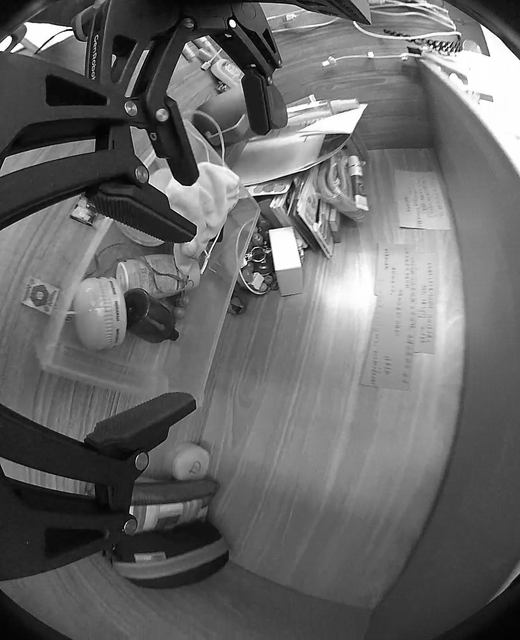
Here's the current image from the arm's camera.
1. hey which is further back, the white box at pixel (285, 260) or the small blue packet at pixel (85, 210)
The white box
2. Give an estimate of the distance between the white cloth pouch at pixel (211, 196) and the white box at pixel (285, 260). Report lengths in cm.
12.9 centimetres
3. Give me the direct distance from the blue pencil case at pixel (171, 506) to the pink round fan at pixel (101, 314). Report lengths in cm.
23.0 centimetres
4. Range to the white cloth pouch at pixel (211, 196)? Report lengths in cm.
21.9 centimetres
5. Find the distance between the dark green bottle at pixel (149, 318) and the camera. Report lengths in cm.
20.5 centimetres
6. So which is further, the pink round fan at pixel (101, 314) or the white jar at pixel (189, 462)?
The white jar
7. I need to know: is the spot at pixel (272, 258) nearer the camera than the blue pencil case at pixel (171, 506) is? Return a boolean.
False
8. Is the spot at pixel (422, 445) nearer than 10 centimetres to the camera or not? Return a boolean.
False
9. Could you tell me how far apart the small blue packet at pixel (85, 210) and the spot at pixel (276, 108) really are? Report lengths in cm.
27.5 centimetres
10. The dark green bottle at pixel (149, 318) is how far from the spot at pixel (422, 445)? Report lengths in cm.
31.6 centimetres
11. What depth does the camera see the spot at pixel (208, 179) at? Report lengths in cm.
21.2 centimetres
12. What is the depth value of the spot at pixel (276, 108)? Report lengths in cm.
25.0 centimetres
